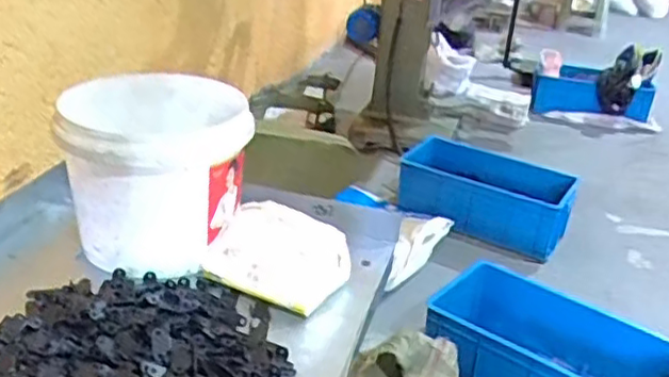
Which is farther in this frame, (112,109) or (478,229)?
(478,229)

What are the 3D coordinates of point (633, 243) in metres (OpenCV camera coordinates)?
(1.085, 0.199, 2.546)

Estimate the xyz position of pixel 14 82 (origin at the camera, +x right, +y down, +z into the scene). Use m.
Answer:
(-0.838, -0.277, 1.836)

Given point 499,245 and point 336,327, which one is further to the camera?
point 499,245

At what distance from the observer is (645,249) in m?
2.52

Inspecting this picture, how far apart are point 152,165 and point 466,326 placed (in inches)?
47.51

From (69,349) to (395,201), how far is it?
1997 mm

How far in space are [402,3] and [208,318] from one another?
6.986ft

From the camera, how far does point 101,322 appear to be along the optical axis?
0.59 meters

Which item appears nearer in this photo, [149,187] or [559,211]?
[149,187]

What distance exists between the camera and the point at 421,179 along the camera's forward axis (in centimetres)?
241.2

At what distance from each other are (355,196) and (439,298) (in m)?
0.67

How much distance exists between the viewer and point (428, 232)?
2.25m

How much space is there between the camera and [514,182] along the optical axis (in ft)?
7.88

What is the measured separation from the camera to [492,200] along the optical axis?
2353 millimetres

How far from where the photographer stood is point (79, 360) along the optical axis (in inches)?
21.94

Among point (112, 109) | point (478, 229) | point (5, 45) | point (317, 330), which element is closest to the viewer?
point (317, 330)

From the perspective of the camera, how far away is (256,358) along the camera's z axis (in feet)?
1.91

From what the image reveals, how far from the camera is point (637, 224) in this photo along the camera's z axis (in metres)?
2.68

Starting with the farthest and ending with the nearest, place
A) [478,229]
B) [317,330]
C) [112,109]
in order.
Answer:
[478,229]
[112,109]
[317,330]

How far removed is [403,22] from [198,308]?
87.53 inches

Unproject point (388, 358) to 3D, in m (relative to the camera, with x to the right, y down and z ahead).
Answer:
(0.112, 0.353, 1.456)

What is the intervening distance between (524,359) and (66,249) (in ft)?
3.74
